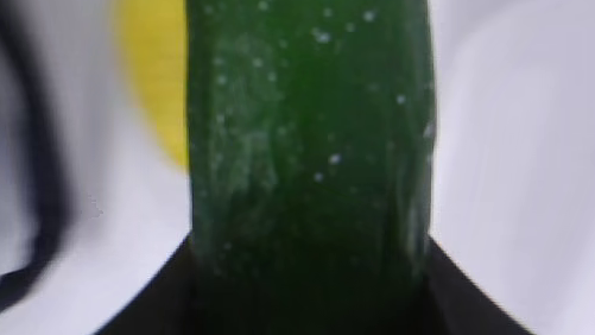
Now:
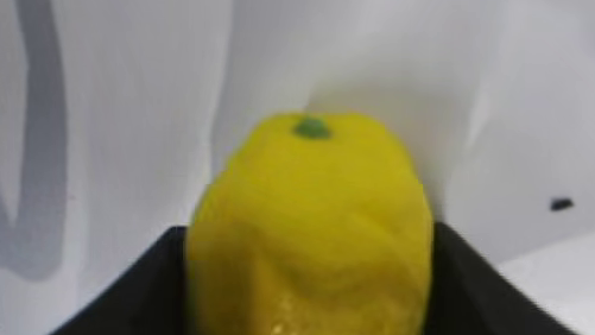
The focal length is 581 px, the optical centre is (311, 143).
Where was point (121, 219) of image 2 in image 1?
[124, 92]
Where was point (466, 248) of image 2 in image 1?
on the gripper
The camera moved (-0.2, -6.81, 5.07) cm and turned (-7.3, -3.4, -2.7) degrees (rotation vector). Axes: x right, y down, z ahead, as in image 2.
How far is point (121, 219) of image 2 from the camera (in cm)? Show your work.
Same point in image 1: (124, 92)
Lens distortion: small
With the camera's turn undone = (124, 92) rotated by (7.3, 3.4, 2.7) degrees = (162, 10)
Shift in y = 10 - 219 = -209 px
Pixels from centre = 10 - 143 = -133 px
Depth = (focal length × move down - pixels from centre × move ahead) / shift = (581 × (-6.81) - (-133) × 5.07) / (-209) = (-3956.61 - (-674.31)) / (-209) = -3282.3 / (-209) = 15.7 cm
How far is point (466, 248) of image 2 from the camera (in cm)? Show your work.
Same point in image 1: it moves with the camera, so can't triangulate
Estimated depth ≈ 10.7 cm
